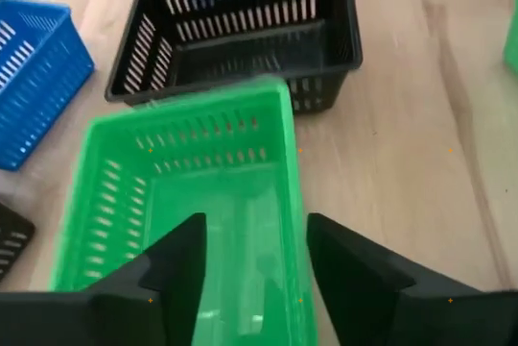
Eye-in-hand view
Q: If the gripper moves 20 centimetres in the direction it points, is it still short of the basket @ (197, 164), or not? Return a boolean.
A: false
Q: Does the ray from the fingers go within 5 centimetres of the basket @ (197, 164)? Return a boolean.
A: true
